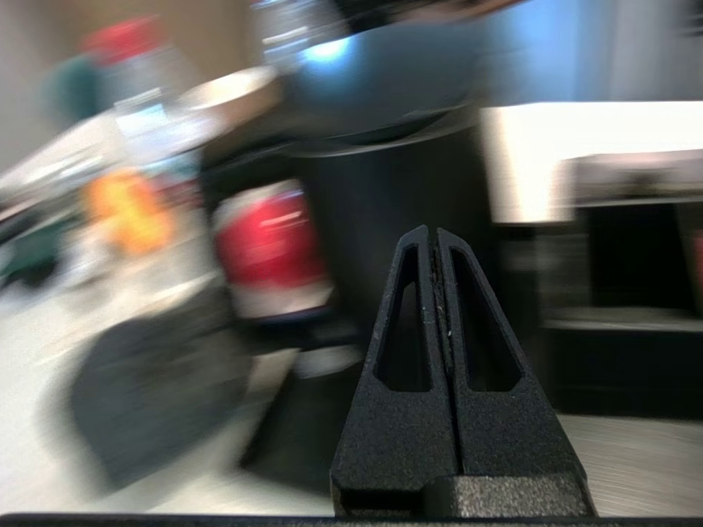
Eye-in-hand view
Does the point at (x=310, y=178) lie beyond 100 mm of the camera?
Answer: Yes
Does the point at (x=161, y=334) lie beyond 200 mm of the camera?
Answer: Yes
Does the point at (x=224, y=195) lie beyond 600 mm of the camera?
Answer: No
